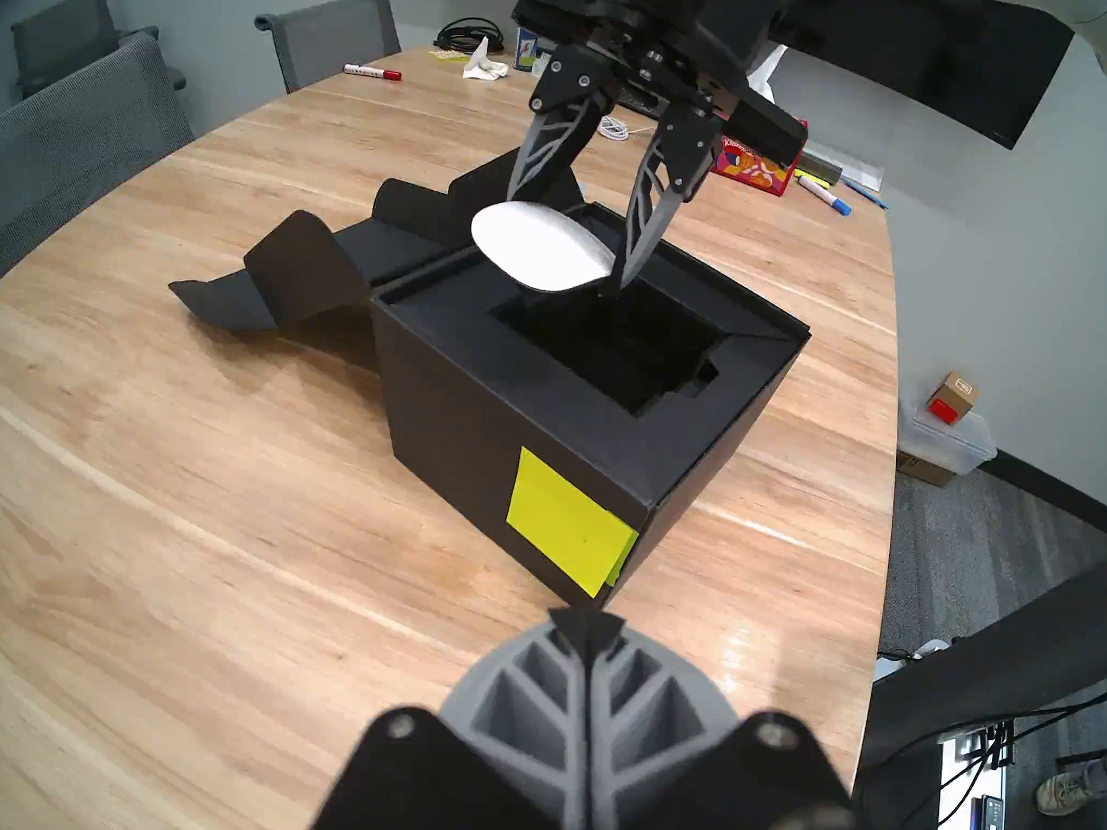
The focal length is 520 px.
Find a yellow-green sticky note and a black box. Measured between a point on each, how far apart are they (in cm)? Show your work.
Yellow-green sticky note: at (567, 531), depth ≈ 31.9 cm
Black box: at (485, 427), depth ≈ 31.2 cm
Offset across the image ≈ 8.0 cm
Depth offset = 31.9 - 31.2 = 0.7 cm
Distance = √(offset across the image² + depth offset²) = √(8.0² + 0.7²) = 8.0 cm
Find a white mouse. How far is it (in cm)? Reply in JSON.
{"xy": [537, 255], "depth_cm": 22.4}
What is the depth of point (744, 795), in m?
0.06
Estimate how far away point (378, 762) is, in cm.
6.8
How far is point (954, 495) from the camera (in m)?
1.67
